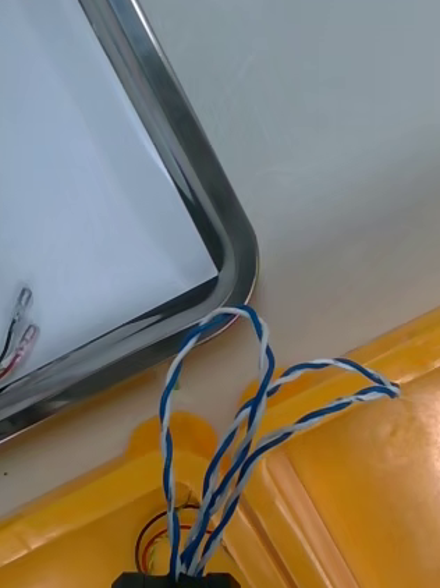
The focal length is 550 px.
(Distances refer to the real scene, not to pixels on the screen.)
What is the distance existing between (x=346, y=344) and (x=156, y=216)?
11.9cm

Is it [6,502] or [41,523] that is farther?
[6,502]

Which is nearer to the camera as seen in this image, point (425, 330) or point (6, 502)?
point (425, 330)

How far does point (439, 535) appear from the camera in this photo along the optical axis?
0.31m

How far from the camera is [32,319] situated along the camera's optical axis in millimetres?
281

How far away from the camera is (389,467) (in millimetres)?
302

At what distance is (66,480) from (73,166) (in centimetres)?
17.2

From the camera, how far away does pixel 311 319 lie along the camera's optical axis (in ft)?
0.95

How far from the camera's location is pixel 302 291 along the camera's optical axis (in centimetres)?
28.9

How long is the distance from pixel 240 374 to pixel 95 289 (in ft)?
0.29

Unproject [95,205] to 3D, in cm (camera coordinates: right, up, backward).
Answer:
(-6.2, 4.4, -27.3)

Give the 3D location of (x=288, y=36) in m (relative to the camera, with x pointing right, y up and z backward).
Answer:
(0.032, 0.121, -0.268)

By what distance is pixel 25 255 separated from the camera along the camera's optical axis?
10.84 inches

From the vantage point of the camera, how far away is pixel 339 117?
275 millimetres

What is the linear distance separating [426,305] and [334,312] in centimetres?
4.7

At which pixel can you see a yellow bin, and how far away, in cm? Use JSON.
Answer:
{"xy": [414, 503], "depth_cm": 30.6}

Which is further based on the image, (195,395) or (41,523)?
(195,395)

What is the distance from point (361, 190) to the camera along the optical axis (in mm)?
281
